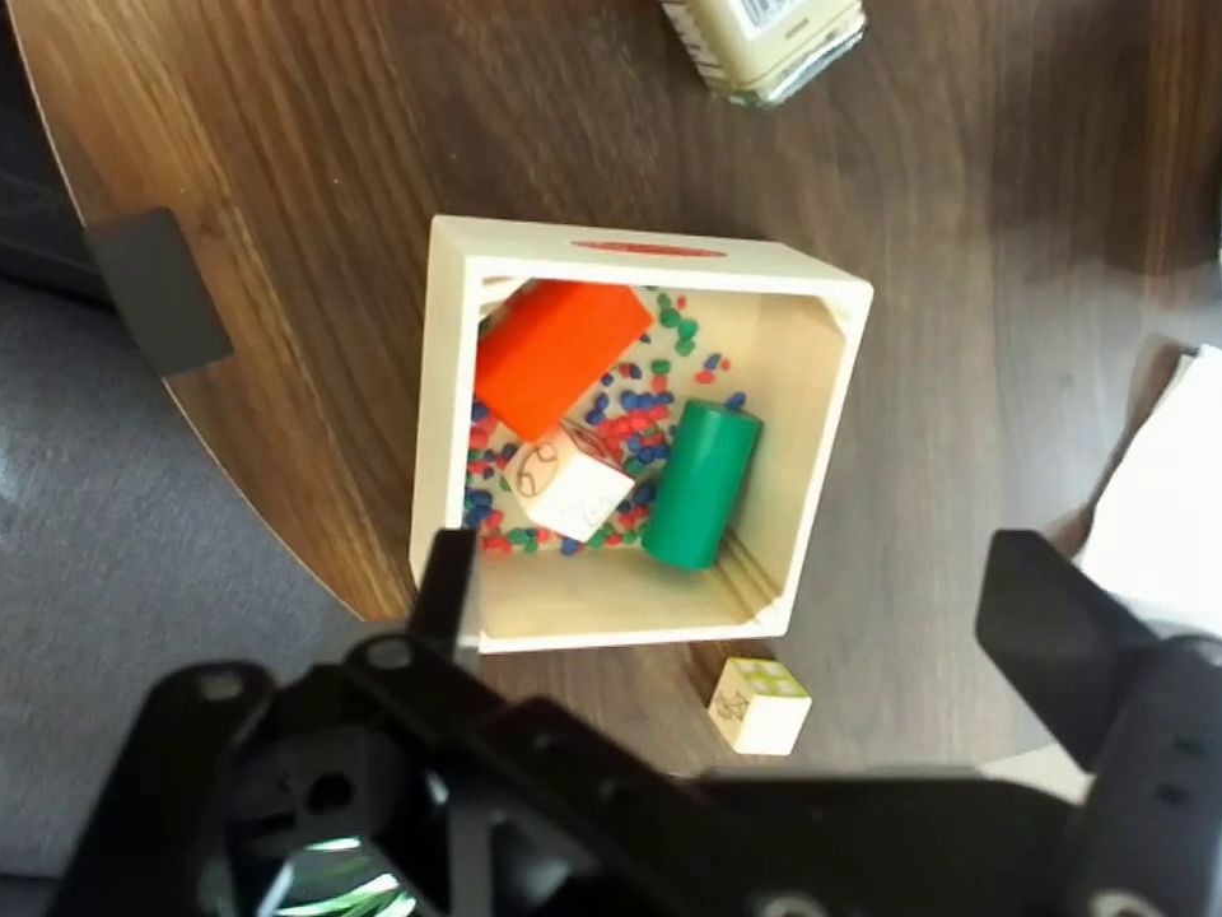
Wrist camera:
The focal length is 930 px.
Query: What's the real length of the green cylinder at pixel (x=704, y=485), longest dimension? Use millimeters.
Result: 65 millimeters.
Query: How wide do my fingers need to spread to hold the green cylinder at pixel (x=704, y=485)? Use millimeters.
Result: Probably around 30 millimeters.
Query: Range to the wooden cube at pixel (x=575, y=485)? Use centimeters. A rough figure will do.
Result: I'd estimate 33 centimeters.
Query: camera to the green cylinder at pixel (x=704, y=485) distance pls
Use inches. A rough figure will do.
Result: Maybe 14 inches.
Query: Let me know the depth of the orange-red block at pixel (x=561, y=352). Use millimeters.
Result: It's 305 millimeters away.
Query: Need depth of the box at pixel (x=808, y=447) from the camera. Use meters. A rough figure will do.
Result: Close to 0.33 meters.
